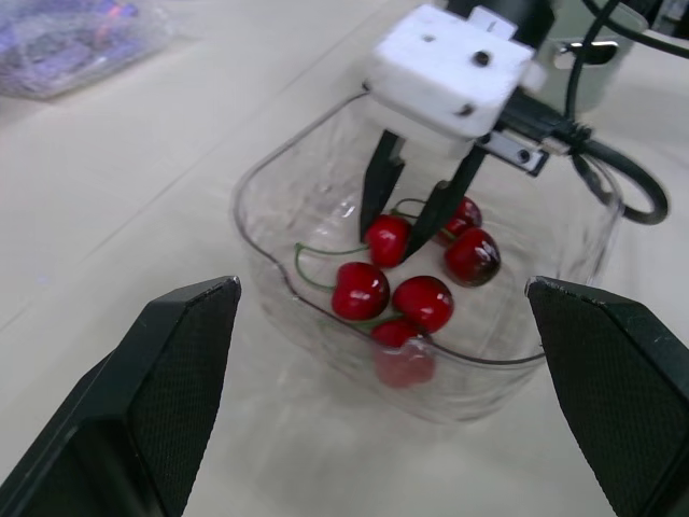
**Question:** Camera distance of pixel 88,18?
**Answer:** Estimated at 38.7 centimetres.

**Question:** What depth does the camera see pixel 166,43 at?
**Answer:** About 42.9 centimetres from the camera.

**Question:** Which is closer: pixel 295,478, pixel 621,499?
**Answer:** Pixel 621,499.

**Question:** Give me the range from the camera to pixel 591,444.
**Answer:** 7.5 centimetres.

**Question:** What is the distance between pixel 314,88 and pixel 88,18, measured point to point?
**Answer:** ~21.7 centimetres

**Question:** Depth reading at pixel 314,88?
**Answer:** Looks like 39.1 centimetres.

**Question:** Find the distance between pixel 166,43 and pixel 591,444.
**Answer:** About 49.1 centimetres, straight-line.

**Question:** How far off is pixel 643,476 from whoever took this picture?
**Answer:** 6.2 centimetres or so.

